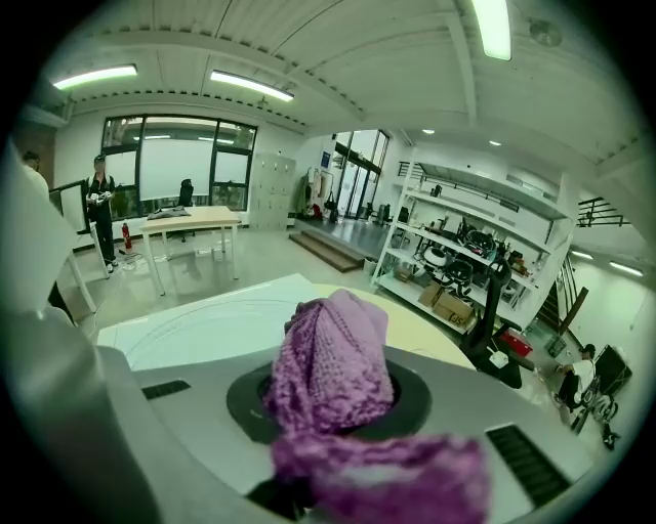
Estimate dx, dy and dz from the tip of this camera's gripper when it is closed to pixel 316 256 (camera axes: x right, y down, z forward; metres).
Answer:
(-0.289, -0.186, 2.812)

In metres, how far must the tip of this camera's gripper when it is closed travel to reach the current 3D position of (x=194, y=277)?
2.268

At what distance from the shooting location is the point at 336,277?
237.0cm

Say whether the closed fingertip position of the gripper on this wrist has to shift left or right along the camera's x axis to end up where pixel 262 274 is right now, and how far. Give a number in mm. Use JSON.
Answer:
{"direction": "left", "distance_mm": 937}

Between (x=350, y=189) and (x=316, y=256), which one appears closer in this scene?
(x=316, y=256)

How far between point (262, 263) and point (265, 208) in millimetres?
1818

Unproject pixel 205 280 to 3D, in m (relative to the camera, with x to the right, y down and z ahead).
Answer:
(-1.559, 0.217, 1.595)

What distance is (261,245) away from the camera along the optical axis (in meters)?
2.881

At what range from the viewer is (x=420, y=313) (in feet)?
5.859

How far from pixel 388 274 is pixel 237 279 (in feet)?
7.091

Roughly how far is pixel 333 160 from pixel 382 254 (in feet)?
14.073

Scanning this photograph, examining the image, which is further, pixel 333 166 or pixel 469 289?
pixel 333 166

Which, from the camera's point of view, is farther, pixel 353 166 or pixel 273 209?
pixel 353 166

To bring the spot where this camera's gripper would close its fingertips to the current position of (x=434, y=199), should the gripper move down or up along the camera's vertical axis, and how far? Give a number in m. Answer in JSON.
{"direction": "up", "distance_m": 0.793}

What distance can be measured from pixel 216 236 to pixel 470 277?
4229 mm

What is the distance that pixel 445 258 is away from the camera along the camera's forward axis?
158.8 centimetres

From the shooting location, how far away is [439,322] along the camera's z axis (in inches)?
64.94

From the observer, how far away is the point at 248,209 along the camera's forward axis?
3.588 metres

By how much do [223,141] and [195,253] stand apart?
2622 mm

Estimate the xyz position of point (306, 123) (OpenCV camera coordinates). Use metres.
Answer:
(-0.618, -3.491, 3.043)

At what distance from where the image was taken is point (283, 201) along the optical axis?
11.957 ft

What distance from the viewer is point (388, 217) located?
7567 millimetres

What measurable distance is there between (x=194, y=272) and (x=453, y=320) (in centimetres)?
329.3

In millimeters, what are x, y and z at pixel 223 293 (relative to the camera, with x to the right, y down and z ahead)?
(-1211, 336, 1518)

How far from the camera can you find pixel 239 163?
3007 millimetres

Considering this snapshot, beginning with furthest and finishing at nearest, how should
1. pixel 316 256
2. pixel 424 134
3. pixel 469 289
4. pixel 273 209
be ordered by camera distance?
pixel 424 134 > pixel 273 209 > pixel 316 256 > pixel 469 289

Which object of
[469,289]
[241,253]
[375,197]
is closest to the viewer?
[469,289]
